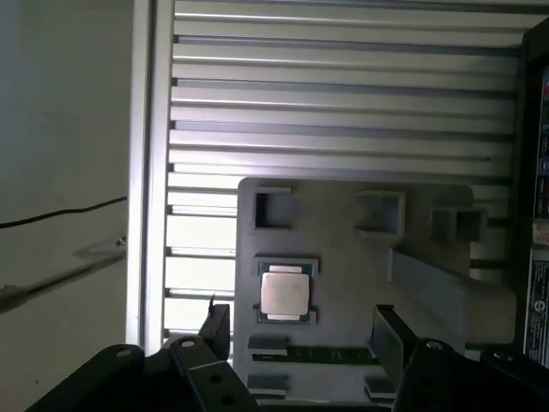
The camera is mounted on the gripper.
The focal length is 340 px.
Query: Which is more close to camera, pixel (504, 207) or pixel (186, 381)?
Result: pixel (186, 381)
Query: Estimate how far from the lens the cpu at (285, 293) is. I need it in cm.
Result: 30.0
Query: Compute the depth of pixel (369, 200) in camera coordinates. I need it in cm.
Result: 31.1
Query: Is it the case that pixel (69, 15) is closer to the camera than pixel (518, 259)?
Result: no
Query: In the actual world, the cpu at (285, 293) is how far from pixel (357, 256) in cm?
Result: 7.5
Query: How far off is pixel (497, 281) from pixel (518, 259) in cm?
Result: 2.8
